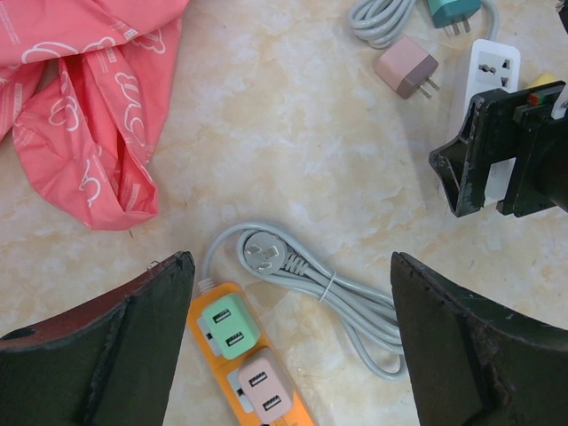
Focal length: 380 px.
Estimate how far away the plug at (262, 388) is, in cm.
24.8
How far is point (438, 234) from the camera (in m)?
0.36
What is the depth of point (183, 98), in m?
0.37
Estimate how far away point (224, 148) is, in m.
0.37
